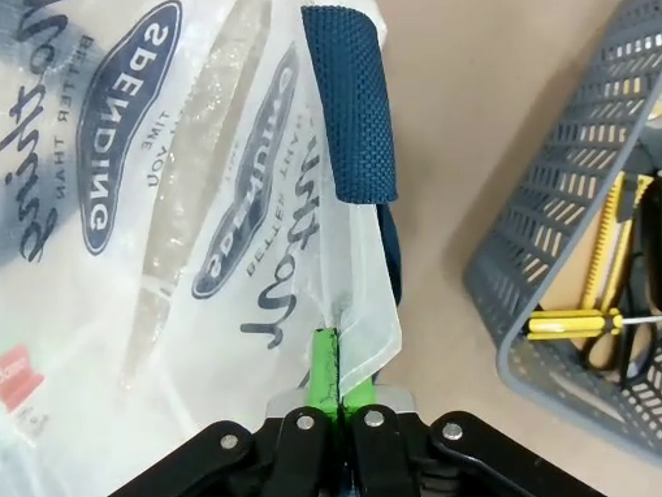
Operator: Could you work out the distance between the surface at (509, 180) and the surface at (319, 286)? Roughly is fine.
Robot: 20 centimetres
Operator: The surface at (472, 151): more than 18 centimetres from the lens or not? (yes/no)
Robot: yes
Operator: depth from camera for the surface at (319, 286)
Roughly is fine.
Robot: 16 centimetres
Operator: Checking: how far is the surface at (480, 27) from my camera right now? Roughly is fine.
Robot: 27 centimetres
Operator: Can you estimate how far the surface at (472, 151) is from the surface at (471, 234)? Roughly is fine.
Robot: 6 centimetres
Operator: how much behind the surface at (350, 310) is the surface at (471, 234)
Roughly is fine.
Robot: 17 centimetres
